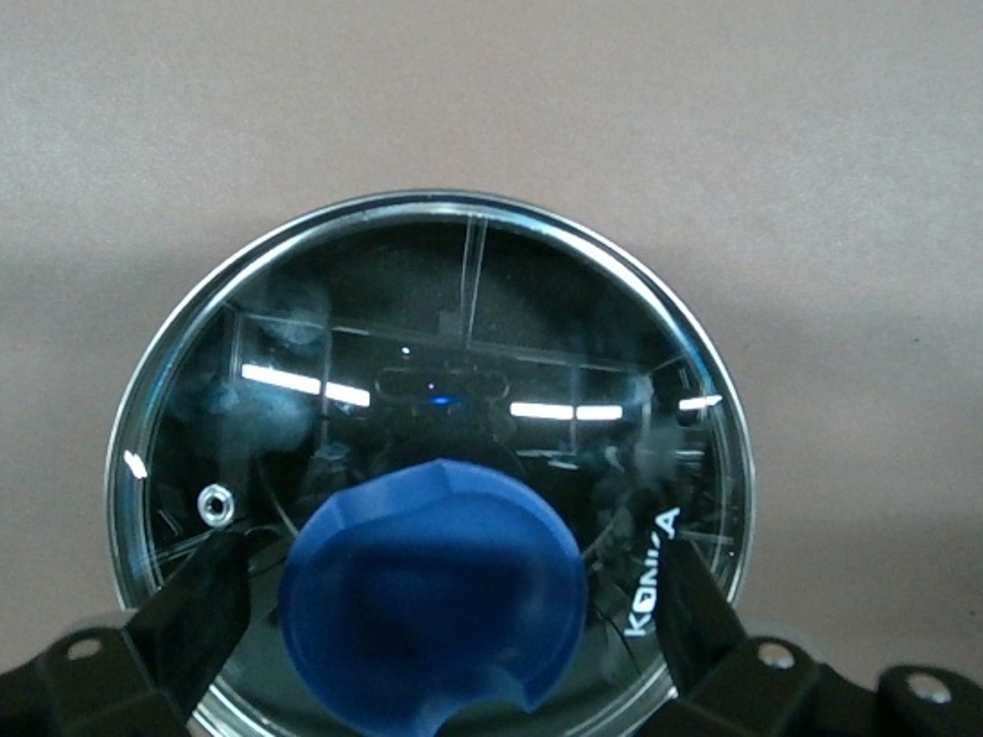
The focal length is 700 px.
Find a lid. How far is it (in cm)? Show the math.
Pixel: (397, 332)
Endpoints: (108, 464), (750, 464)
Apparent size = 750 - 108 = 642 px
Real size ≈ 16.6 cm
Distance = focal length * real size / apparent size = 700 * 16.6 / 642 = 18.1 cm
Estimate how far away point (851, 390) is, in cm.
27.2
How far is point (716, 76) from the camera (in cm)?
25.8
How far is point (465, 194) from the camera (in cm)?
18.1
